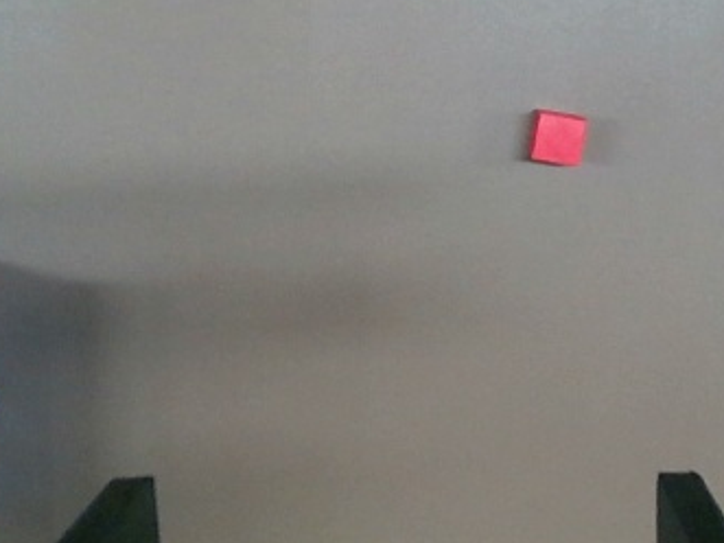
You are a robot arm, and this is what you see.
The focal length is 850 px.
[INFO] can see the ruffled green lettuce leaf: No
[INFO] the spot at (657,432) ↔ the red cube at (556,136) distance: 26.0cm
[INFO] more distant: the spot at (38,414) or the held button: Can't see any held button
